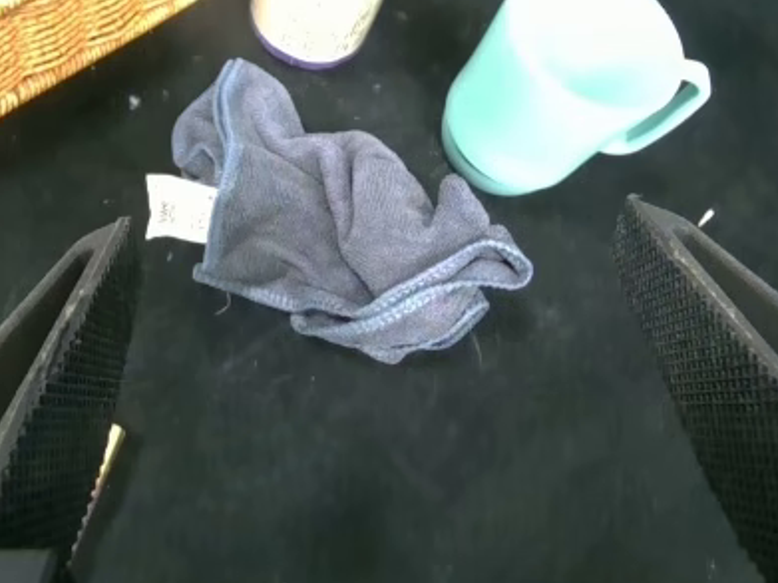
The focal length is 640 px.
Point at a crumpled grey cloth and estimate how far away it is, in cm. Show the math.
Pixel: (339, 237)
Edges: (289, 318), (385, 143)
Span in pixels = sqrt((385 - 289)^2 + (318 - 143)^2) = 200 px
True span ≈ 8.5 cm
Distance = focal length * true span / span in pixels = 640 * 8.5 / 200 = 27.2 cm
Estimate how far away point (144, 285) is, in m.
0.278
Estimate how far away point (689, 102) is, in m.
0.280
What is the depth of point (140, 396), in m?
0.261
